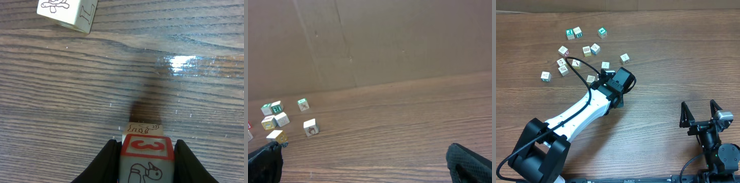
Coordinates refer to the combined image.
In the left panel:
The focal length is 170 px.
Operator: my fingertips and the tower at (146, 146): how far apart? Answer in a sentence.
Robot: From the fingertips, the distance to the tower at (146, 146) comes to 6 millimetres.
